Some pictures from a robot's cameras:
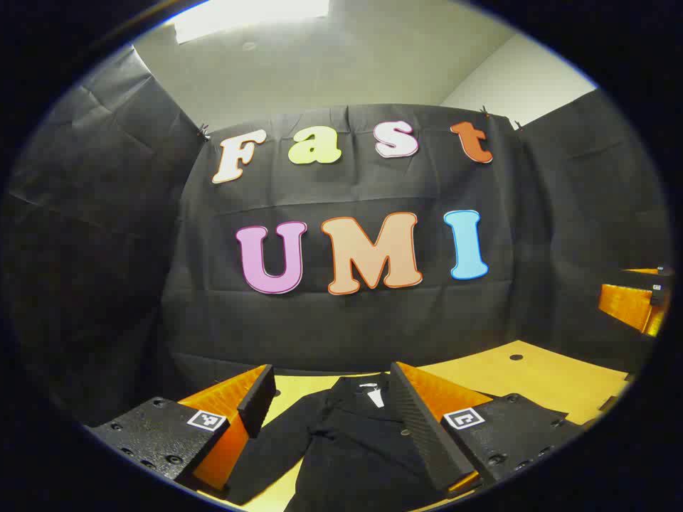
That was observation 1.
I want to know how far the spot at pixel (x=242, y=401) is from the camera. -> Around 3.1 inches
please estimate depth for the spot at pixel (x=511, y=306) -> Around 25.4 inches
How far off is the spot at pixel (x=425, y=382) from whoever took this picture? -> Around 3.9 inches
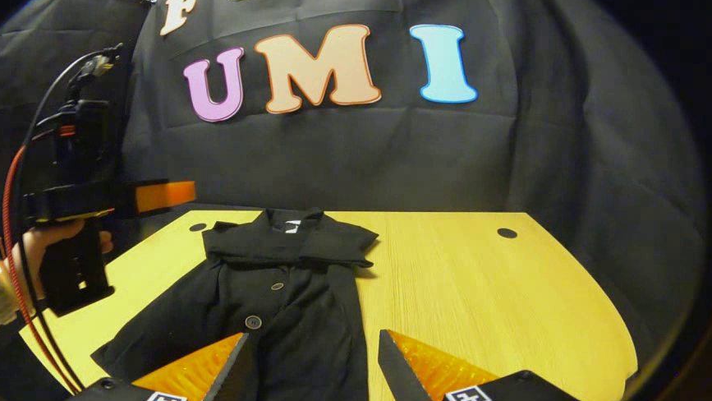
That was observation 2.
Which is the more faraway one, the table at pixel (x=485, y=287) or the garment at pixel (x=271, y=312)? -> The table
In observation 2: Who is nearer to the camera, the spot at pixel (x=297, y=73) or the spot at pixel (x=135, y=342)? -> The spot at pixel (x=135, y=342)
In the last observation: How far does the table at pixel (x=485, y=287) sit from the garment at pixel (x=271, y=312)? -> Around 12.9 inches
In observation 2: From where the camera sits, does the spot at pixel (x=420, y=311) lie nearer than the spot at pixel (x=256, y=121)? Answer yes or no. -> Yes
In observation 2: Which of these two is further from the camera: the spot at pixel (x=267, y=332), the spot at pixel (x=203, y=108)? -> The spot at pixel (x=203, y=108)
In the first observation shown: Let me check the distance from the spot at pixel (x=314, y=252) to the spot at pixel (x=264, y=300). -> Around 10.7 inches
